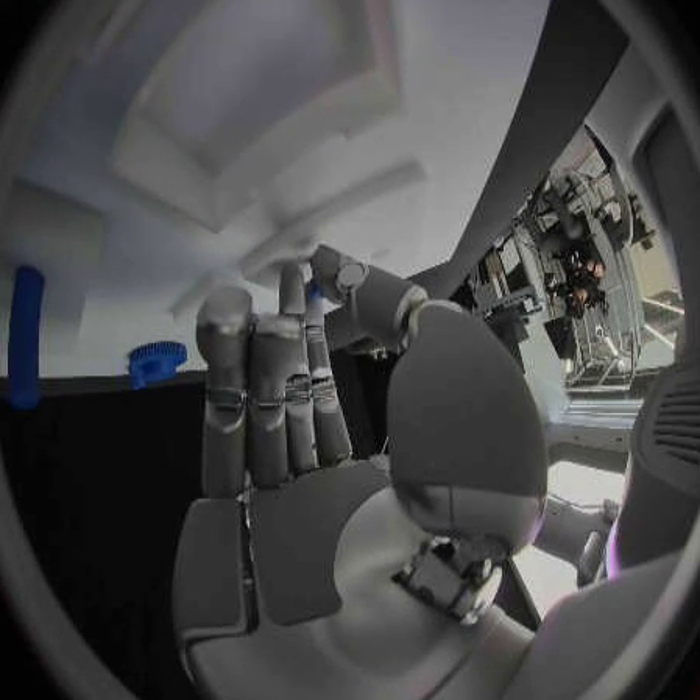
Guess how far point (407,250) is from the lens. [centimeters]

Roughly 17.3 cm from the viewpoint.

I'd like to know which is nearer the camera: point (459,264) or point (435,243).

Point (435,243) sits closer.

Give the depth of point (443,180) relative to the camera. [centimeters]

Estimated at 10.1 cm.

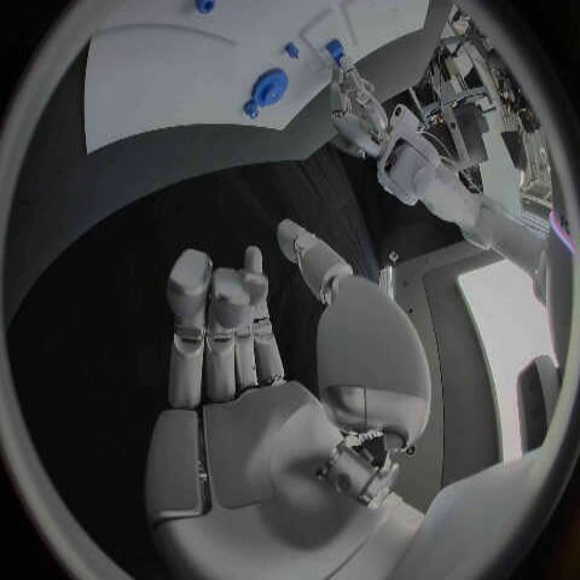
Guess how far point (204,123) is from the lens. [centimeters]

Roughly 17.9 cm from the viewpoint.

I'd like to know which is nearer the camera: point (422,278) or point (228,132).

Point (228,132) sits closer.

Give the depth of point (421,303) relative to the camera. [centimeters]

Estimated at 201.5 cm.

